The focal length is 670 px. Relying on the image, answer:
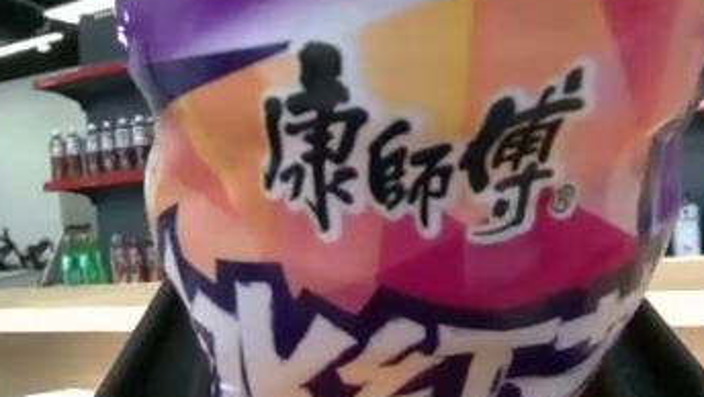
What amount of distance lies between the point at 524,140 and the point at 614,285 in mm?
20

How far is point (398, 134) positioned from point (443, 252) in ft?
0.038

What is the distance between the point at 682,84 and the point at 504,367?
0.100 ft

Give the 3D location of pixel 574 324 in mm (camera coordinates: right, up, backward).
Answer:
(22, -12, -65)

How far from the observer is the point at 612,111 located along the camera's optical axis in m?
0.057

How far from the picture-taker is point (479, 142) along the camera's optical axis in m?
0.055

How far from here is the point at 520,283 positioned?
61 mm

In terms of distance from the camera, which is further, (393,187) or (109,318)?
(109,318)

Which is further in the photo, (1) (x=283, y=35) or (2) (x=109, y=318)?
(2) (x=109, y=318)

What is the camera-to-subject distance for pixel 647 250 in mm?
66

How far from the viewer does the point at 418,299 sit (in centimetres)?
6.0

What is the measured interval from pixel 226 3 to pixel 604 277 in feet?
0.139

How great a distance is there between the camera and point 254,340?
0.210 ft

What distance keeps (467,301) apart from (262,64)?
0.028 metres

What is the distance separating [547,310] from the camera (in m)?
0.063

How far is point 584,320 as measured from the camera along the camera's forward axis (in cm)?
6.5

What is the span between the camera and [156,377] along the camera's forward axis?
0.284 ft

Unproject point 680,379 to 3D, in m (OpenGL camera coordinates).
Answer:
(0.042, -0.023, -0.085)

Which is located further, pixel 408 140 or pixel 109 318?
pixel 109 318

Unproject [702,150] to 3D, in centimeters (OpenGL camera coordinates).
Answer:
(88.9, 12.0, -171.5)
